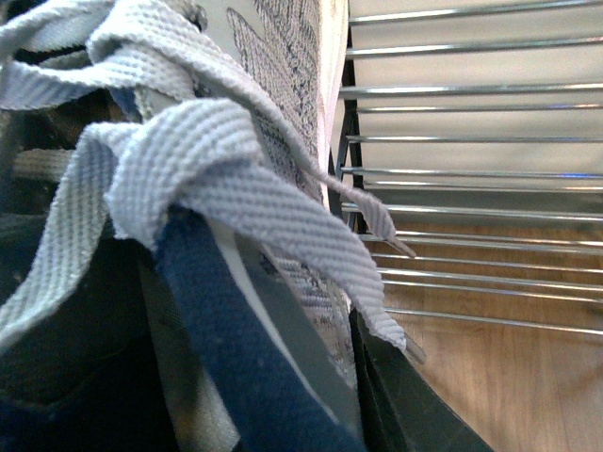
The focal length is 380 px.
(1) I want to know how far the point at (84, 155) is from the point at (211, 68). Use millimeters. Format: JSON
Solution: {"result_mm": 26}
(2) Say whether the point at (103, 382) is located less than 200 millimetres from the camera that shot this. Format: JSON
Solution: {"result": true}
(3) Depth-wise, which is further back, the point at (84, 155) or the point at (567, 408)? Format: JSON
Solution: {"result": "point at (567, 408)"}
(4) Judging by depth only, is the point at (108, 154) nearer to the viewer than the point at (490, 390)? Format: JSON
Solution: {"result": true}
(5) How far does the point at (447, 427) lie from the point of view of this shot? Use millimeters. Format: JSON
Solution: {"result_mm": 61}
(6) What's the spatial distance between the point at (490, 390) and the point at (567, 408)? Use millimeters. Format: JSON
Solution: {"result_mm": 105}
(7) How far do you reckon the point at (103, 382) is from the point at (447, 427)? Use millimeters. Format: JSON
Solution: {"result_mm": 65}
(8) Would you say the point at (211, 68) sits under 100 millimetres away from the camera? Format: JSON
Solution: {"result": true}
